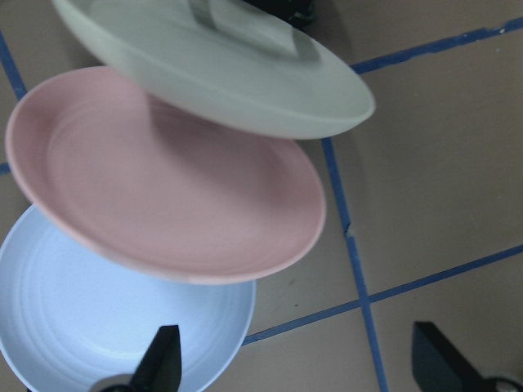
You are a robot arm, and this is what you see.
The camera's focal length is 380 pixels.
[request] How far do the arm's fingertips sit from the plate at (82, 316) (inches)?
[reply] 8.7
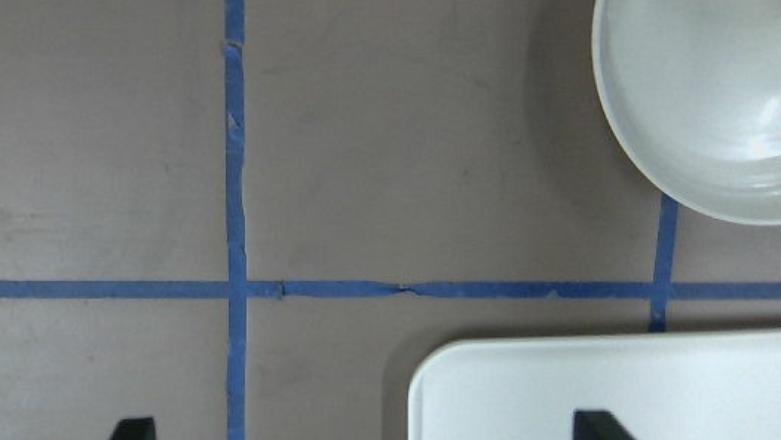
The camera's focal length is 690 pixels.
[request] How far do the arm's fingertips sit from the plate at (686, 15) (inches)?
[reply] 12.0
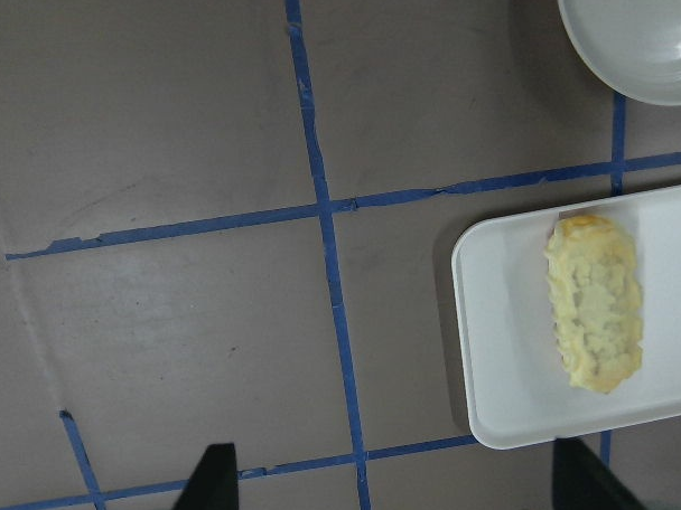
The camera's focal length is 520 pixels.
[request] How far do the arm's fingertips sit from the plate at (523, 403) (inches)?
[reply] 14.0
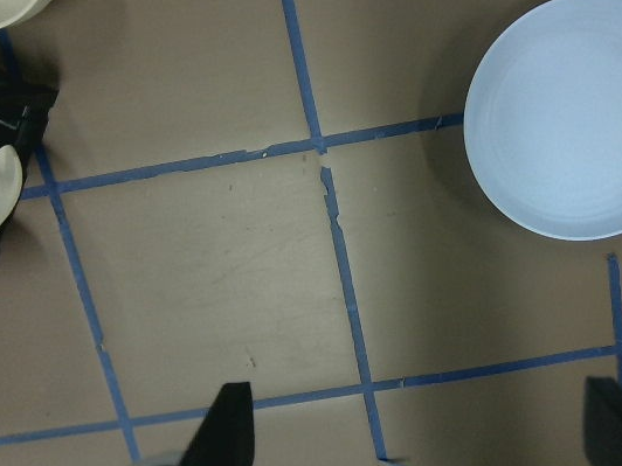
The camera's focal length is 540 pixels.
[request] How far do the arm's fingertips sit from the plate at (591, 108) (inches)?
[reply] 14.3
